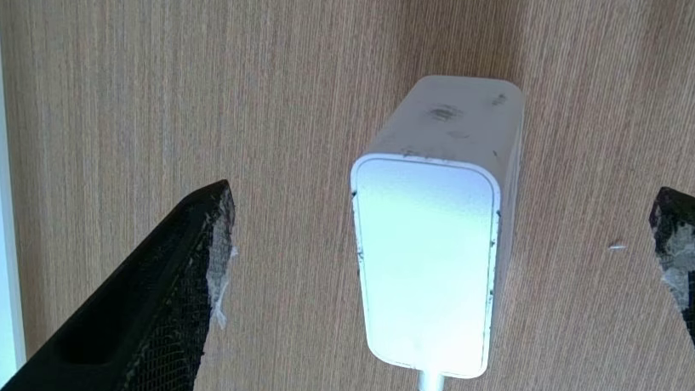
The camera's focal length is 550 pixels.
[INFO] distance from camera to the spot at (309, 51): 17.7 cm
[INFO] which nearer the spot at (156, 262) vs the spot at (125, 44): the spot at (156, 262)
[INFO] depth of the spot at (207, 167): 19.8 cm
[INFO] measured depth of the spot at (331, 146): 18.1 cm
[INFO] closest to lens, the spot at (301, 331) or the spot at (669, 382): the spot at (669, 382)
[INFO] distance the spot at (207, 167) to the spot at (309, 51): 5.5 cm
